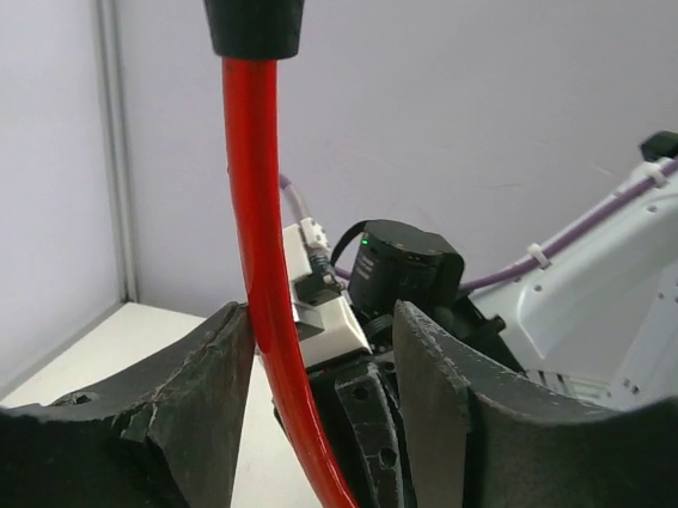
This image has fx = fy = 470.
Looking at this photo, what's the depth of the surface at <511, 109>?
65.0 cm.
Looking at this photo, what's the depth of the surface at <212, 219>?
81.3 cm.
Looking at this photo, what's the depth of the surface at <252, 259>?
11.8 cm.
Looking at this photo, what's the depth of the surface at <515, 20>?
60.9 cm.
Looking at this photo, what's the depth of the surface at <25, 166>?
62.6 cm.
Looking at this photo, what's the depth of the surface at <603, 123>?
63.4 cm.
